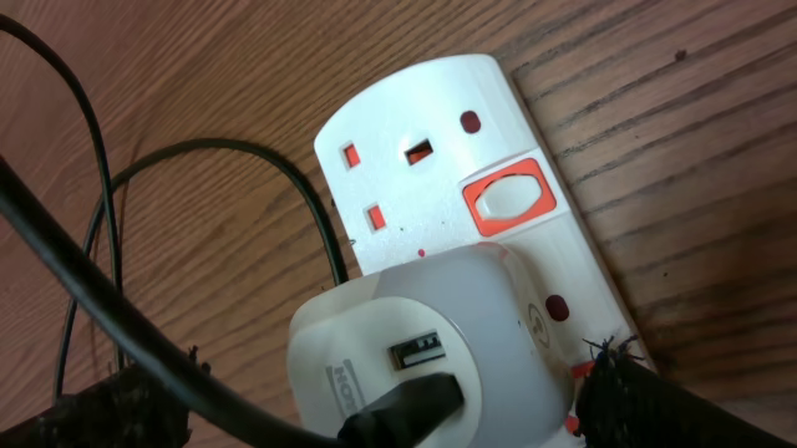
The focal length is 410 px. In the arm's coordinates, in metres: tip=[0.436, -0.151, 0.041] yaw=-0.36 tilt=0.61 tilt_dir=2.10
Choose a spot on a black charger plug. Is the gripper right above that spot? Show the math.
Black charger plug: at (405, 411)
Spot straight below the gripper: (393, 370)
Offset right in the picture ≈ 0.014 m
Offset up in the picture ≈ 0.004 m
Picture right, in the arm's axes = (cos(yaw), sin(yaw)) = (cos(-0.36), sin(-0.36)) = (0.936, -0.352)
Picture up, in the arm's axes = (-sin(yaw), cos(yaw)) = (0.352, 0.936)
Move = offset right · picture right + offset up · picture up = 0.014 · (0.936, -0.352) + 0.004 · (0.352, 0.936) = (0.015, -0.001) m
Target = tip + move = (0.436, -0.151) + (0.015, -0.001) = (0.451, -0.152) m
Length of the move = √(0.015² + (-0.001)²) = 0.015 m
Lined up (within 0.02 m)? 0.015 < 0.02, so yes
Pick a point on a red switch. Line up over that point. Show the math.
Red switch: at (506, 198)
Spot straight below the gripper: (393, 370)
Offset right in the picture ≈ 0.019 m
Offset up in the picture ≈ 0.041 m
Picture right, in the arm's axes = (cos(yaw), sin(yaw)) = (cos(-0.36), sin(-0.36)) = (0.936, -0.352)
Picture up, in the arm's axes = (-sin(yaw), cos(yaw)) = (0.352, 0.936)
Move = offset right · picture right + offset up · picture up = 0.019 · (0.936, -0.352) + 0.041 · (0.352, 0.936) = (0.032, 0.032) m
Target = tip + move = (0.436, -0.151) + (0.032, 0.032) = (0.468, -0.119) m
Length of the move = √(0.032² + 0.032²) = 0.045 m
Lined up already (within 0.02 m)? 0.045 ≥ 0.02, so no
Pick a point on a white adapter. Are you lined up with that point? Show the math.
White adapter: at (411, 336)
Spot straight below the gripper: (393, 370)
Offset right in the picture ≈ 0.007 m
Offset up in the picture ≈ 0.011 m
Picture right, in the arm's axes = (cos(yaw), sin(yaw)) = (cos(-0.36), sin(-0.36)) = (0.936, -0.352)
Picture up, in the arm's axes = (-sin(yaw), cos(yaw)) = (0.352, 0.936)
Move = offset right · picture right + offset up · picture up = 0.007 · (0.936, -0.352) + 0.011 · (0.352, 0.936) = (0.010, 0.008) m
Target = tip + move = (0.436, -0.151) + (0.010, 0.008) = (0.446, -0.143) m
Length of the move = √(0.010² + 0.008²) = 0.013 m
Lined up (within 0.02 m)? 0.013 < 0.02, so yes
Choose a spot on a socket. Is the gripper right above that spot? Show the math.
Socket: at (424, 125)
Spot straight below the gripper: (393, 370)
Offset right in the picture ≈ -0.005 m, ignoring height (the point only appears right of the landing spot because of the viewpoint)
Offset up in the picture ≈ 0.062 m
Picture right, in the arm's axes = (cos(yaw), sin(yaw)) = (cos(-0.36), sin(-0.36)) = (0.936, -0.352)
Picture up, in the arm's axes = (-sin(yaw), cos(yaw)) = (0.352, 0.936)
Move = offset right · picture right + offset up · picture up = -0.005 · (0.936, -0.352) + 0.062 · (0.352, 0.936) = (0.017, 0.060) m
Target = tip + move = (0.436, -0.151) + (0.017, 0.060) = (0.453, -0.091) m
Length of the move = √(0.017² + 0.060²) = 0.062 m
Lined up (within 0.02 m)? 0.062 ≥ 0.02, so no
